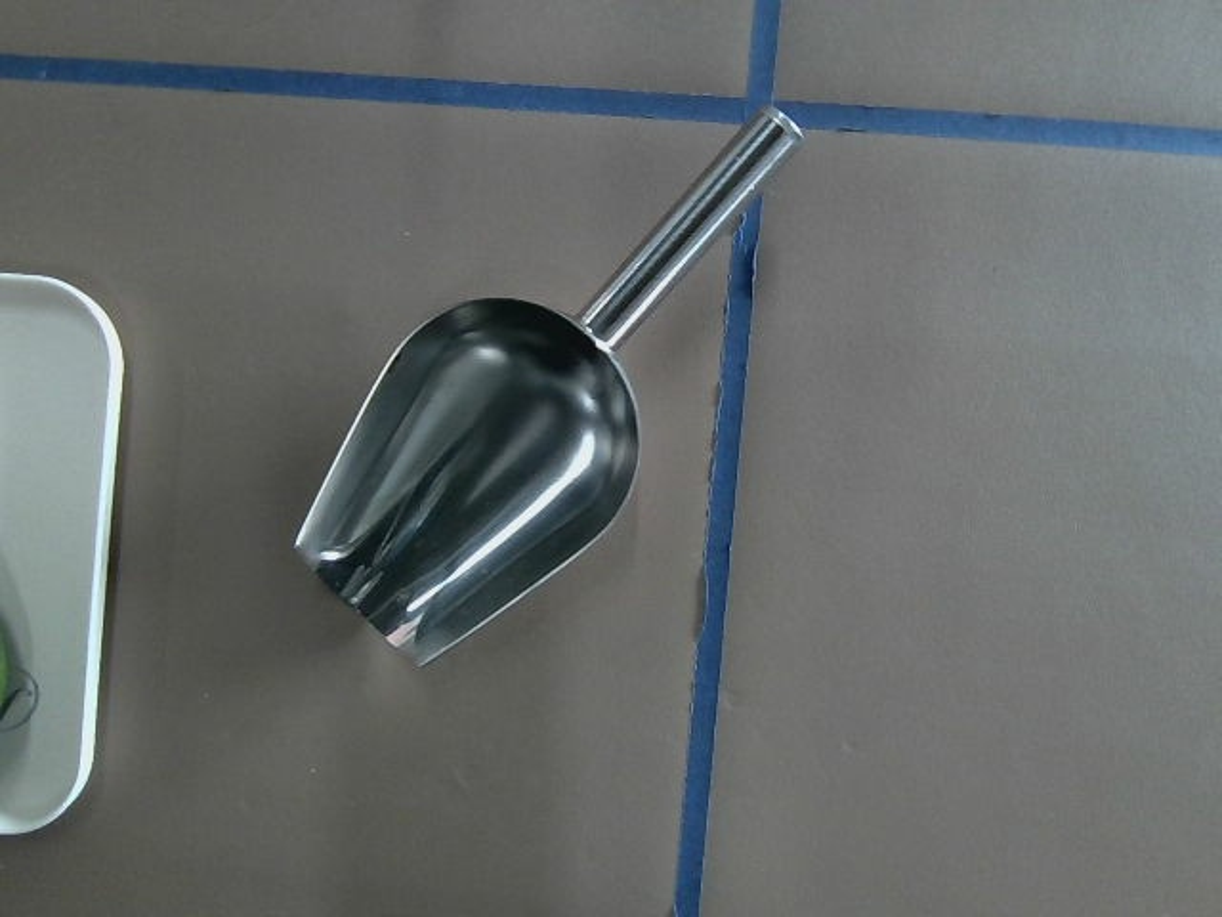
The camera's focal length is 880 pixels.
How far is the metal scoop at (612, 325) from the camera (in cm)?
32.8
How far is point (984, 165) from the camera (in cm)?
35.0
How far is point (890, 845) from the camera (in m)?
0.359
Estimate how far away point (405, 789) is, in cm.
36.8
